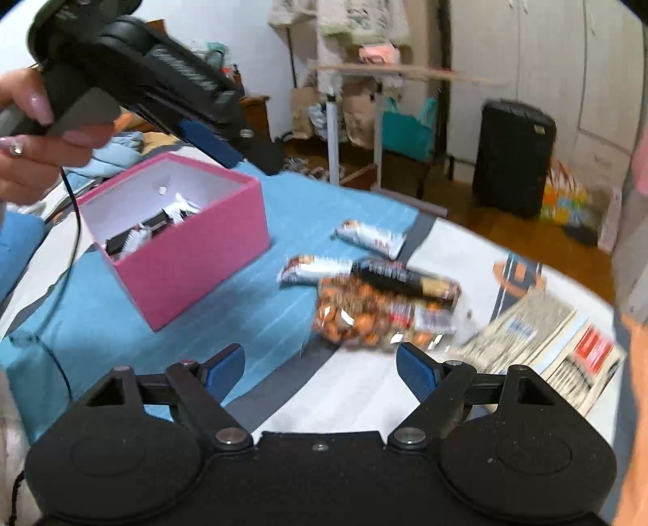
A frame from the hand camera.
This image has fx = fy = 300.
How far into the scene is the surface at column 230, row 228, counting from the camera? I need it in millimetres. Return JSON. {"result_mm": 349}
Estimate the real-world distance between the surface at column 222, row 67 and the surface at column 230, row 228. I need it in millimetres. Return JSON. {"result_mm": 1413}
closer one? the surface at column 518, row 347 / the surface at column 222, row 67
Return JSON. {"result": "surface at column 518, row 347"}
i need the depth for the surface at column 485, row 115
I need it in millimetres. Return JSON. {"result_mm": 1048}
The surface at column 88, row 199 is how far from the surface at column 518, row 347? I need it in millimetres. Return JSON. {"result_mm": 640}
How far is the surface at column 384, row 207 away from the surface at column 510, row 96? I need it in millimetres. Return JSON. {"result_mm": 1276}
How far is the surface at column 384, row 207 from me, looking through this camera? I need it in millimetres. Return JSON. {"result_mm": 487}
